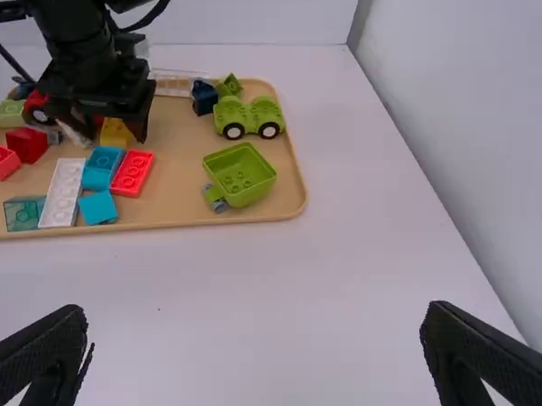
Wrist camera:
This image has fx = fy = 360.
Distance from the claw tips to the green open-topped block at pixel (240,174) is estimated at 32.4 cm.
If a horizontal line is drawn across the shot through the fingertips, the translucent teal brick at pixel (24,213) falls above it.
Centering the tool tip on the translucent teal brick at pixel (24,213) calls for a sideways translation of 24.2 cm left.
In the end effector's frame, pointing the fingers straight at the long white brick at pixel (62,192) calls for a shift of 21.4 cm left and 9.5 cm down.
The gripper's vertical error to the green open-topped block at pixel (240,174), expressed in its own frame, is 8.8 cm down.
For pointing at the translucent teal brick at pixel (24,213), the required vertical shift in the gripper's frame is down.
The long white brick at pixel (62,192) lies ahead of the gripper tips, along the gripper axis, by 27.8 cm.
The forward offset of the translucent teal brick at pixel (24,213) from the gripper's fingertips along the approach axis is 25.0 cm.
